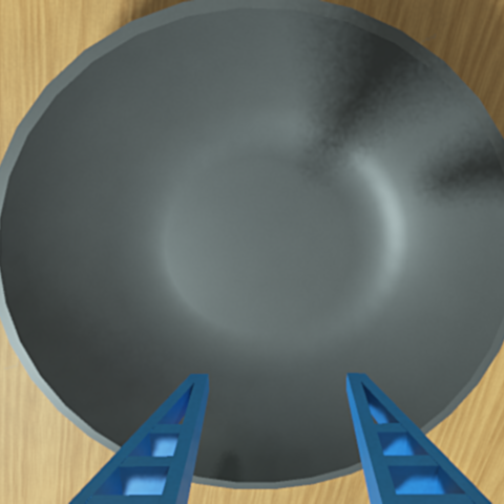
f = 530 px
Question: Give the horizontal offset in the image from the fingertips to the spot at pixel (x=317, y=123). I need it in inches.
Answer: right by 0.5 inches

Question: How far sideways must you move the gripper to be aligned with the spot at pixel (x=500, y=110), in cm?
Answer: right by 6.8 centimetres

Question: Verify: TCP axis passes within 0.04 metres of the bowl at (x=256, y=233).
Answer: yes

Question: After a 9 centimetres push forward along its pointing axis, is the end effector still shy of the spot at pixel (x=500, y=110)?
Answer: no

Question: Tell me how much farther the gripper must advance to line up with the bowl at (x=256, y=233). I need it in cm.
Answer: 5.8 centimetres

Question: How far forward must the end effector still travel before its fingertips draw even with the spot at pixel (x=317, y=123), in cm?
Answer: 5.5 centimetres

